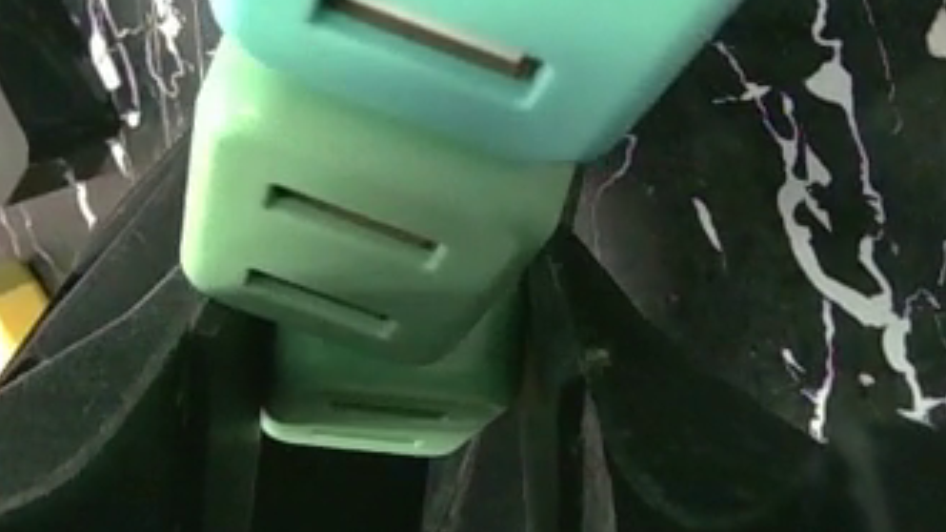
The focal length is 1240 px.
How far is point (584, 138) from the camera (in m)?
0.087
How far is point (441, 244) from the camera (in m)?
0.103
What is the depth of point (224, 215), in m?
0.105
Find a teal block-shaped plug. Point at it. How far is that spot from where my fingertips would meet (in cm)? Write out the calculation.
Where the fingertips would meet: pixel (396, 251), depth ≈ 14.9 cm
Teal block-shaped plug: pixel (364, 227), depth ≈ 10.4 cm
Forward = object depth - fingertip depth = 10.4 - 14.9 = -4.5 cm
Right of the fingertips ≈ 0.0 cm
Down from the fingertips ≈ -0.7 cm
Distance = √(forward² + right² + down²) = √((-4.5)² + 0.0² + (-0.7)²) = 4.6 cm
